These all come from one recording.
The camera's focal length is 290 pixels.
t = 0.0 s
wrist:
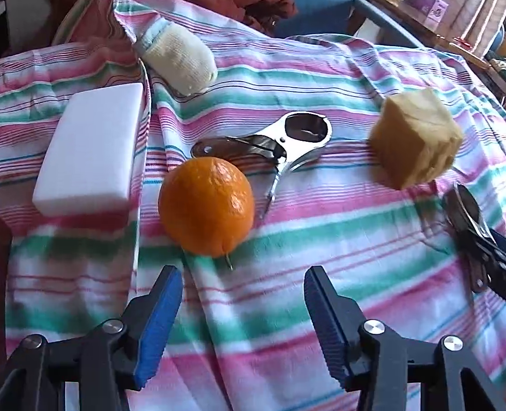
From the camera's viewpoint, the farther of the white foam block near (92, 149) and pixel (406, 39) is pixel (406, 39).
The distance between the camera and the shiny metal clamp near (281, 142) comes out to 19.3 centimeters.
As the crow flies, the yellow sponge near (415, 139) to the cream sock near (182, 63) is 20.0 centimeters.
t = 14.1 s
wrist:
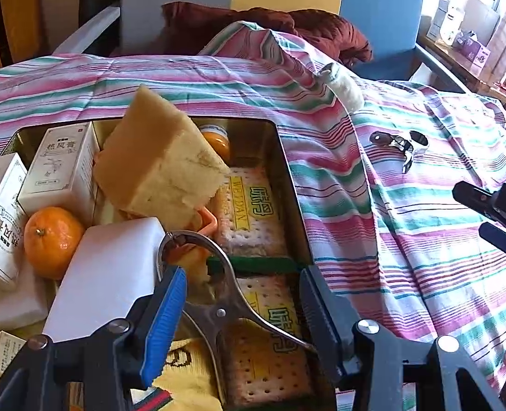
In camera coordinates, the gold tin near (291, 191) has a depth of 20.7 centimeters.
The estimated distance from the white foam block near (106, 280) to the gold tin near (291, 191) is 13.9 centimeters.
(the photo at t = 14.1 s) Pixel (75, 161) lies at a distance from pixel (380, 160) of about 33.2 centimeters.
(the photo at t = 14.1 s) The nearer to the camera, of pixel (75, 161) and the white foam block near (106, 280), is the white foam block near (106, 280).
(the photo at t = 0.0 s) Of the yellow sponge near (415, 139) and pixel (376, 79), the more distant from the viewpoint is pixel (376, 79).
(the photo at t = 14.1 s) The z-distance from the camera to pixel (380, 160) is 32.9 centimeters.
